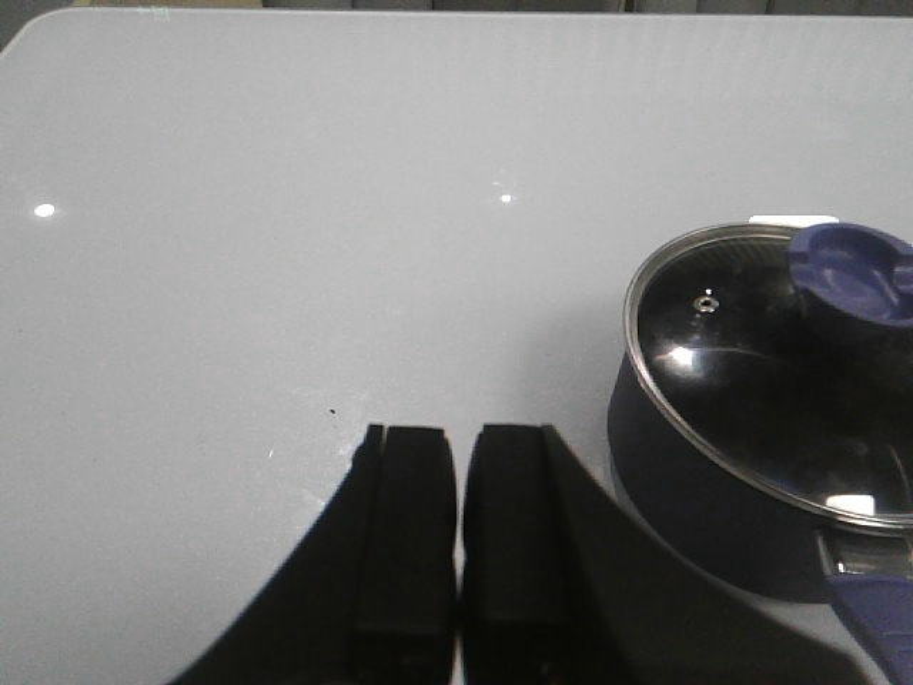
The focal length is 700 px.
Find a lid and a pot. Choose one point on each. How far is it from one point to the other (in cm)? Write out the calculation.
Lid: at (772, 348), depth ~ 31.3 cm
Pot: at (762, 406), depth ~ 30.1 cm
Offset across the image ~ 2.6 cm
Depth offset = 31.3 - 30.1 = 1.2 cm
Distance = sqrt(offset across the image**2 + depth offset**2) = sqrt(2.6**2 + 1.2**2) = 2.9 cm
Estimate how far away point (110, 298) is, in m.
0.45
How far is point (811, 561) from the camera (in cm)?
28.4
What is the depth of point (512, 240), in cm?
50.2
